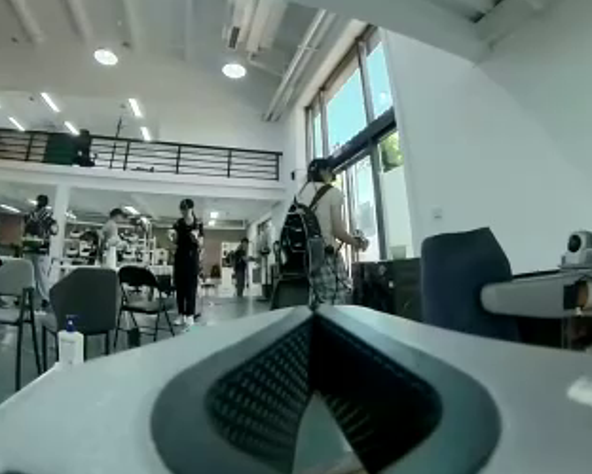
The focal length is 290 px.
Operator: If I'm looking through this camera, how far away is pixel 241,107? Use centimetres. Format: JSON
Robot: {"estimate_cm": 686.9}
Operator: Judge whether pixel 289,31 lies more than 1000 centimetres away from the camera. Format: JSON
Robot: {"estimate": false}
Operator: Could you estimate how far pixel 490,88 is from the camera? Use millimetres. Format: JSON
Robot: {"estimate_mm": 1778}
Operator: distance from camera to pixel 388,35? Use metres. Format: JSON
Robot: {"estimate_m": 2.876}
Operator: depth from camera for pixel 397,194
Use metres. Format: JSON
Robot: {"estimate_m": 3.640}
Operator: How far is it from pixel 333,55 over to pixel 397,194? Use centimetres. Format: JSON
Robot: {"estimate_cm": 296.4}
